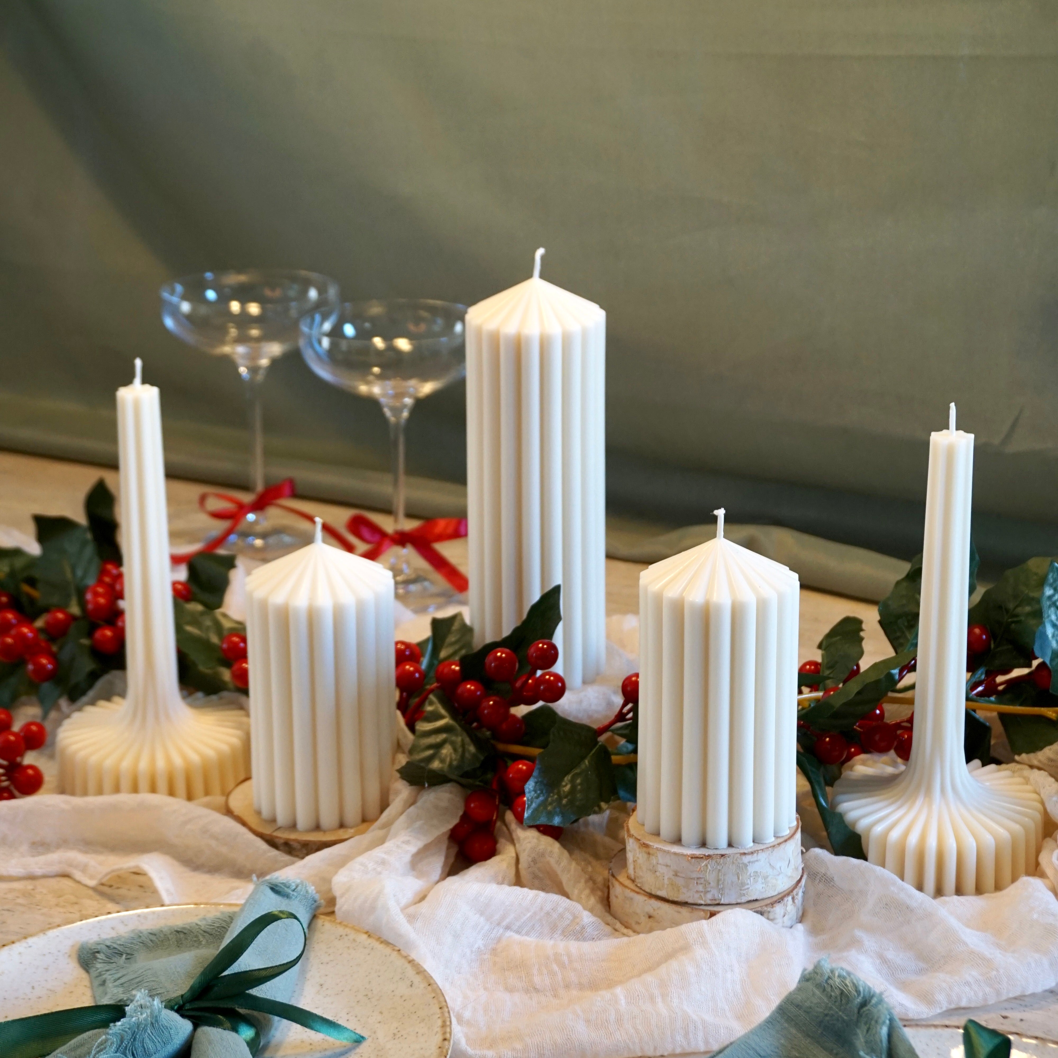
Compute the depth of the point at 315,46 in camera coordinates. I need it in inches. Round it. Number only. 64
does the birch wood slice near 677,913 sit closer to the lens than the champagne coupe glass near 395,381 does yep
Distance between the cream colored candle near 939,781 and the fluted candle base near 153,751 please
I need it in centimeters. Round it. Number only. 36
